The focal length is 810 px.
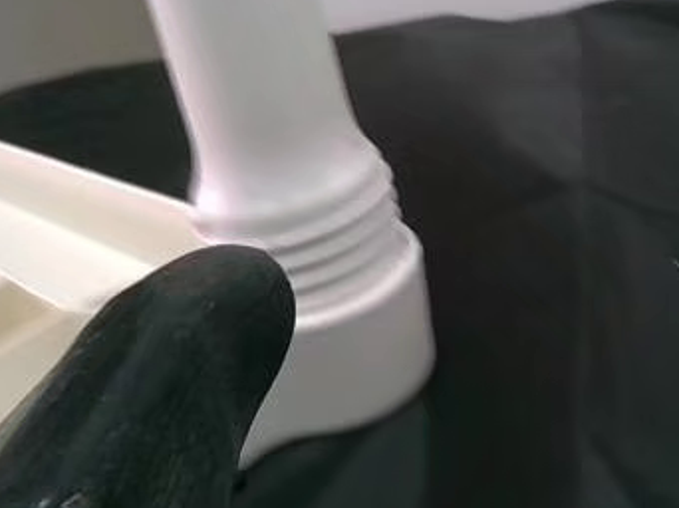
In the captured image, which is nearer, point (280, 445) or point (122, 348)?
point (122, 348)

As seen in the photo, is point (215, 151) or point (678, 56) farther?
point (678, 56)

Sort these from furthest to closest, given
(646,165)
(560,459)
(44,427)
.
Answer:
(646,165) > (560,459) > (44,427)

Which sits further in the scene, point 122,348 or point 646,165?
point 646,165

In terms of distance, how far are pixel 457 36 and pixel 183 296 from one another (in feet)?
1.481

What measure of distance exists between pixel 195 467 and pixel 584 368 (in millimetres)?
160

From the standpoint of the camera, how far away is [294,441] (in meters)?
0.213

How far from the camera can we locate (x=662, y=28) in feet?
1.514

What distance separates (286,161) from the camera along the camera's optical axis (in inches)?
7.69

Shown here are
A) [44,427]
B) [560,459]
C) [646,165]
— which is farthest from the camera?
[646,165]

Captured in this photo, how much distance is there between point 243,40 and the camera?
0.183 m

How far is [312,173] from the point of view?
0.648 ft

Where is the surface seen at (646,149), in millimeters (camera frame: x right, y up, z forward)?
(133, 45, 333)

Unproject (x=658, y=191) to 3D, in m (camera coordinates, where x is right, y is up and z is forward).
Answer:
(0.123, 0.024, 0.298)

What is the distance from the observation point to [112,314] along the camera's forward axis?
0.270 ft

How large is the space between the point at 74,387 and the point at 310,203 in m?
0.128

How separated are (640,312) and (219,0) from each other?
0.477 ft

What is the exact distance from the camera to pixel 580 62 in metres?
0.459

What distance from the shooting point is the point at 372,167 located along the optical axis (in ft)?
0.680

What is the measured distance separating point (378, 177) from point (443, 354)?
5.8 centimetres

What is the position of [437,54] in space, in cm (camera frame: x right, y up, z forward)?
(6.3, 12.8, 50.7)

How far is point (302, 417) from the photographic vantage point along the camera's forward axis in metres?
0.209
